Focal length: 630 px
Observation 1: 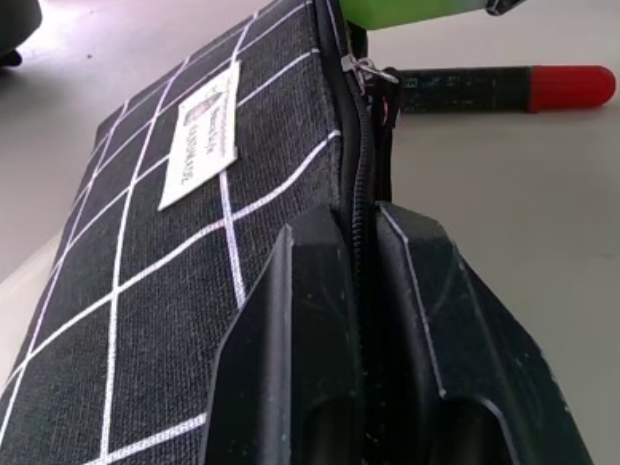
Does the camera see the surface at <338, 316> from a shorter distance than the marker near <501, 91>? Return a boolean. True
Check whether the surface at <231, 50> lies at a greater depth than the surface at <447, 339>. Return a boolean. True
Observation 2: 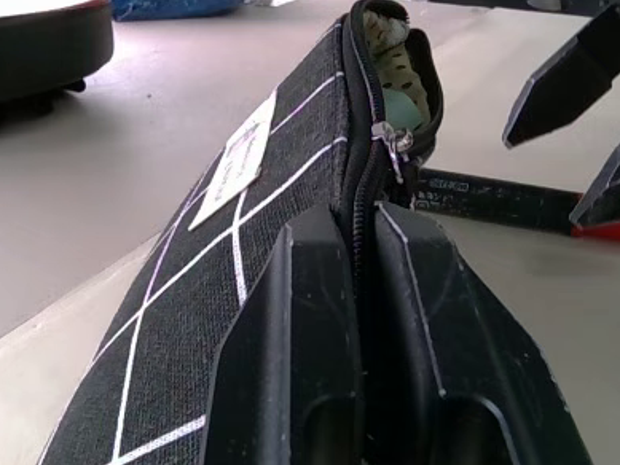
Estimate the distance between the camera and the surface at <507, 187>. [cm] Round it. Approximately 27 centimeters
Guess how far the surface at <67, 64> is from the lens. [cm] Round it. Approximately 37 centimeters
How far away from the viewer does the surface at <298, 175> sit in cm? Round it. Approximately 13 centimeters
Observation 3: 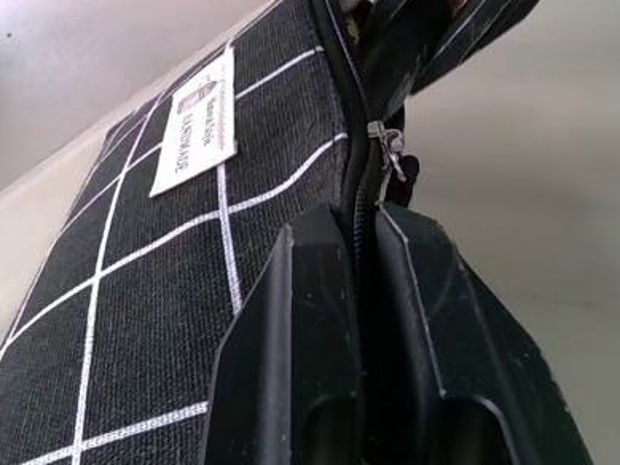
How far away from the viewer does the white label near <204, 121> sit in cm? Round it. Approximately 16 centimeters
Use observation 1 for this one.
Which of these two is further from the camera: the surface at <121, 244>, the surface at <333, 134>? The surface at <121, 244>
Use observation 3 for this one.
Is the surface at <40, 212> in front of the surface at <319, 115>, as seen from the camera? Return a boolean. False
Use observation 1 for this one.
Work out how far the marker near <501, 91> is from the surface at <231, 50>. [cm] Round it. Approximately 12 centimeters
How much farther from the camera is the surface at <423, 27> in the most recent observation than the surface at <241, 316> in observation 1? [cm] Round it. 10 centimeters
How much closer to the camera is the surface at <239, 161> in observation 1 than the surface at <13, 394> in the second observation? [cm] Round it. 5 centimeters
